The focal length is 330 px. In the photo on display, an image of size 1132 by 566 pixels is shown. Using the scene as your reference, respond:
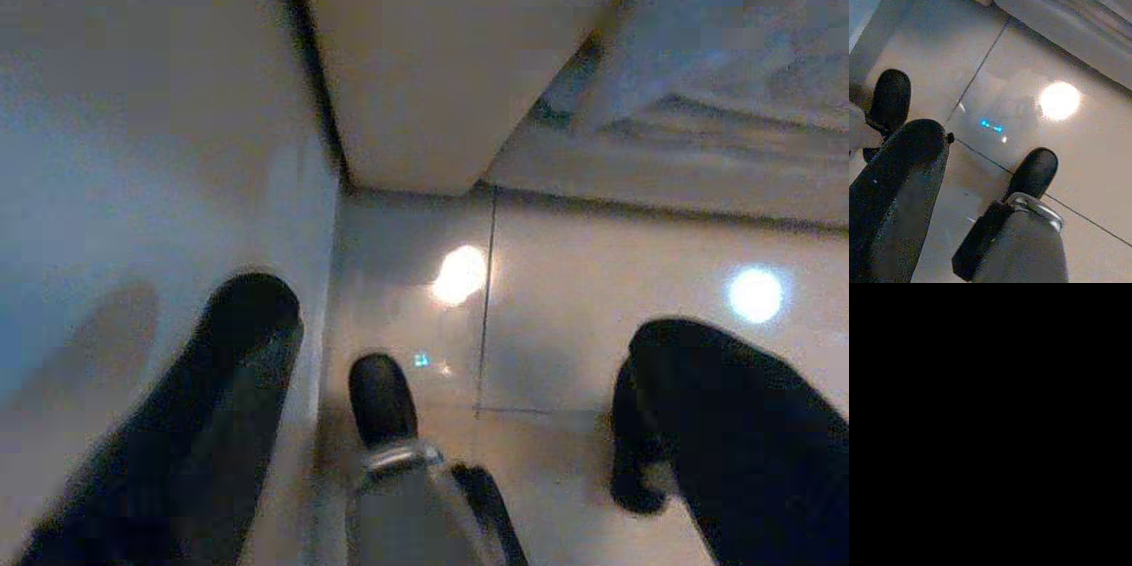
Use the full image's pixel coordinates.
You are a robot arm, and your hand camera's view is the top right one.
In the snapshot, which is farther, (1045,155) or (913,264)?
(1045,155)

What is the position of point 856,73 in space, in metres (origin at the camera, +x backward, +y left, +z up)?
(-0.633, 0.244, 0.126)

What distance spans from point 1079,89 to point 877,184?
59.4 centimetres

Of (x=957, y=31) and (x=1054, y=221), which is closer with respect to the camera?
(x=1054, y=221)

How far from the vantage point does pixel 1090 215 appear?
0.658 metres

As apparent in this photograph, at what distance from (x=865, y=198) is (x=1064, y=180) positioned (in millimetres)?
613

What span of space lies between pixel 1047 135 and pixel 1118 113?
144 millimetres

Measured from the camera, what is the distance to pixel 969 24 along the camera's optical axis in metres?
0.633

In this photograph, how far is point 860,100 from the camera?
2.222 feet

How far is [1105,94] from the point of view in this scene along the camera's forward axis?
2.026ft

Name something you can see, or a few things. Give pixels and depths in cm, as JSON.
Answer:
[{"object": "glossy tiled floor", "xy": [1110, 162], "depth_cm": 63.7}]

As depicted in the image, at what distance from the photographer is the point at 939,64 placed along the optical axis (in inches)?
25.70

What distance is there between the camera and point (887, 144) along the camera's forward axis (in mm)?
88

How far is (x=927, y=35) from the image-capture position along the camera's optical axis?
0.646 meters

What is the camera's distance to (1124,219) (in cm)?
65.0

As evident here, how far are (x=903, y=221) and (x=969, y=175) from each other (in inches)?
23.86

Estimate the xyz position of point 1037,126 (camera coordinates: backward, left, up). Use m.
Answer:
(-0.646, -0.092, 0.028)

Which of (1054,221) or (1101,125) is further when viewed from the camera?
(1101,125)
